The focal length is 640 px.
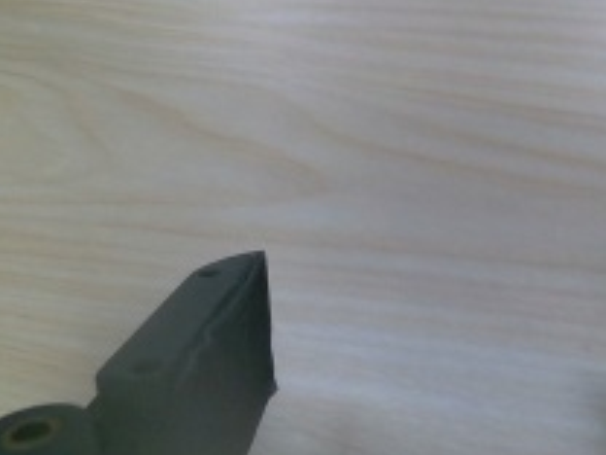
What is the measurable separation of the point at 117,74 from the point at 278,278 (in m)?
0.085

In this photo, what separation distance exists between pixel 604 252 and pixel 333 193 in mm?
65

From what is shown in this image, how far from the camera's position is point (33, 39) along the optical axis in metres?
0.209

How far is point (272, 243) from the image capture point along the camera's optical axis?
152 millimetres

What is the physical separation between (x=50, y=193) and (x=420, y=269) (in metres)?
0.097

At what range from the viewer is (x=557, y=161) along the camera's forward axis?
146 millimetres

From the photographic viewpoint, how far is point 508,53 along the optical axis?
167mm

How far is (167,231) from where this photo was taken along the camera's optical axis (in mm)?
160

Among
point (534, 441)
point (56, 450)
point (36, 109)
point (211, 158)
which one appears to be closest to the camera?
point (56, 450)

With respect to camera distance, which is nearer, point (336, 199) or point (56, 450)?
point (56, 450)

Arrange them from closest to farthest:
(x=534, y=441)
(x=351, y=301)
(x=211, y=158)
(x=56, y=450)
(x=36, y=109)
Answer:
(x=56, y=450)
(x=534, y=441)
(x=351, y=301)
(x=211, y=158)
(x=36, y=109)

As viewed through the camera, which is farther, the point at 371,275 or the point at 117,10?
the point at 117,10

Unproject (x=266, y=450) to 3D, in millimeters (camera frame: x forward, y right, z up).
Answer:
(127, -7, -44)

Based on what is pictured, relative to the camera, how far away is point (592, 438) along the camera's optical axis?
114 millimetres

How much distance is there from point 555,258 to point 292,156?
0.070m

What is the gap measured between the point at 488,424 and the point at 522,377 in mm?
12

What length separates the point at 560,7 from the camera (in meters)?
0.172

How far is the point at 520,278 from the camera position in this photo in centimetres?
13.4

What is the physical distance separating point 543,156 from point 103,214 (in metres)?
0.109

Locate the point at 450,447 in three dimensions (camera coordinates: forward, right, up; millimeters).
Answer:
(119, 29, -43)

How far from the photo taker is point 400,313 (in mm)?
136

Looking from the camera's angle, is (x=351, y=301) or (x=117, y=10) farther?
(x=117, y=10)

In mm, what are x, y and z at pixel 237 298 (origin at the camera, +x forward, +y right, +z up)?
(88, -8, -10)
